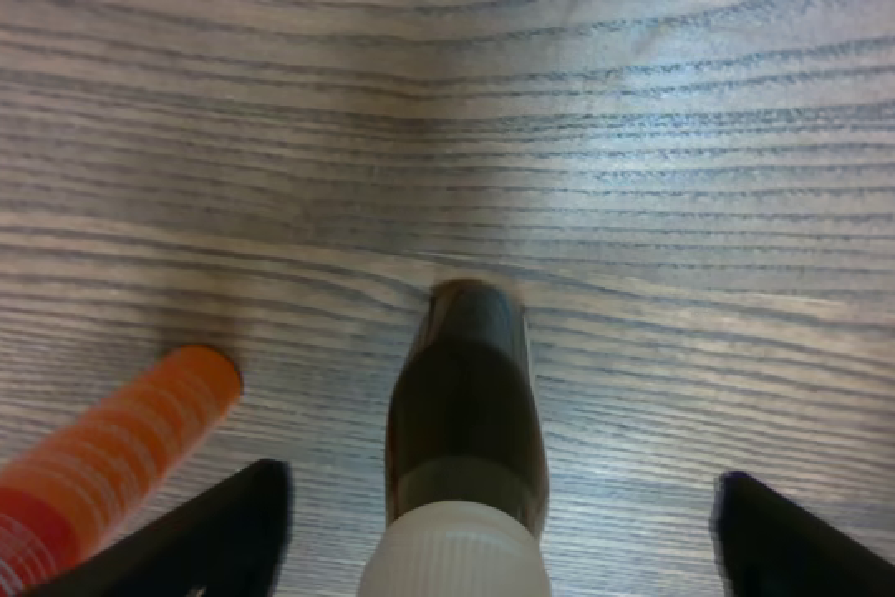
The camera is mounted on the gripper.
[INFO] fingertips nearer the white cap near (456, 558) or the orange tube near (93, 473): The white cap.
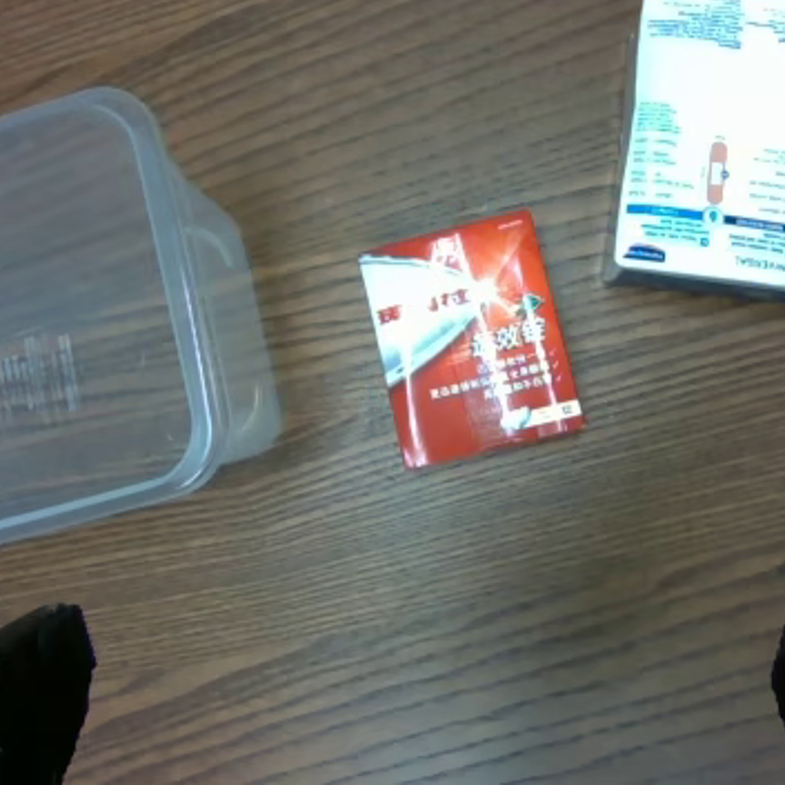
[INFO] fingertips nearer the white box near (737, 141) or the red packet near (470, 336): The red packet.
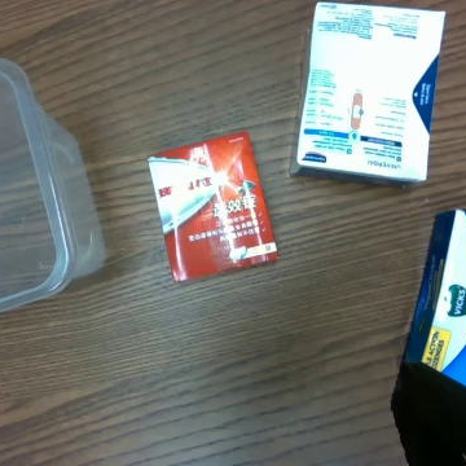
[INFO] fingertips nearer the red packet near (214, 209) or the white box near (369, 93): The red packet.
